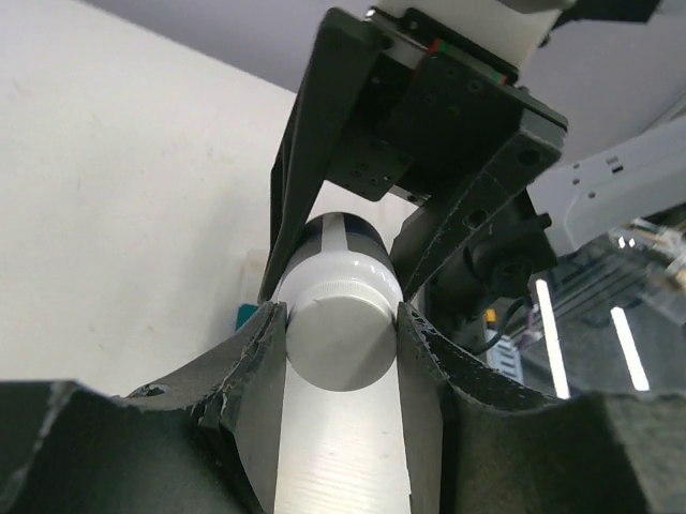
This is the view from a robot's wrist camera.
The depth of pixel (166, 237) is 38cm.
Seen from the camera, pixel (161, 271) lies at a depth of 36cm.
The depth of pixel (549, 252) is 35cm.
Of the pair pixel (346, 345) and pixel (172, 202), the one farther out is pixel (172, 202).
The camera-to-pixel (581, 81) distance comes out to 58cm.
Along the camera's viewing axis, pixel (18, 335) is 29cm out.
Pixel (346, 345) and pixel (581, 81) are 61cm apart.
